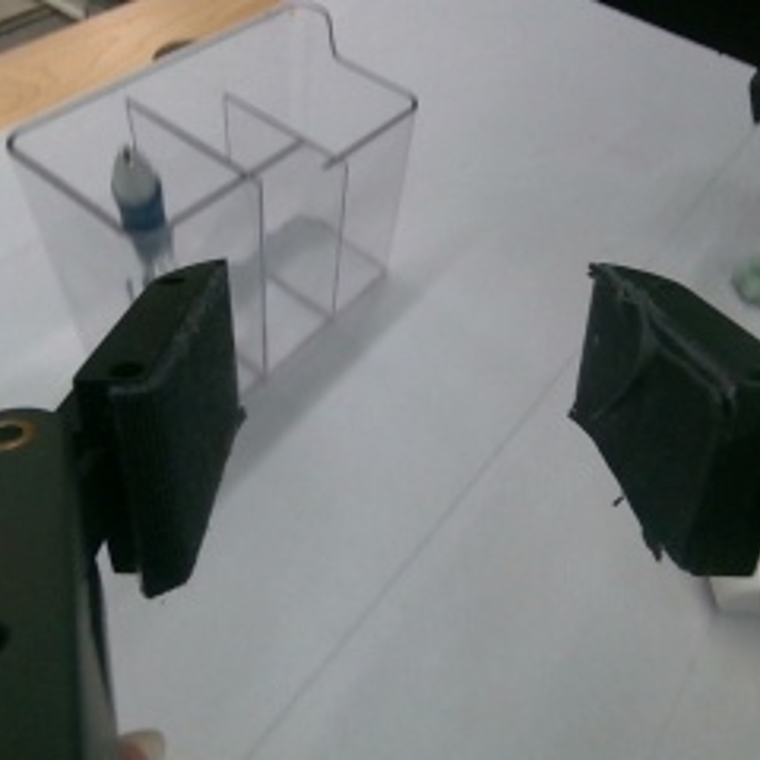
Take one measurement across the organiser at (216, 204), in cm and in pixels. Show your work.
Physical size ~ 13.3 cm
Edges: (68, 291), (414, 118)
Size in pixels = sqrt((414 - 68)**2 + (291 - 118)**2) = 387 px
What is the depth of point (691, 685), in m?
0.216
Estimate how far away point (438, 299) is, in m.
0.307
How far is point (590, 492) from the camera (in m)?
0.254
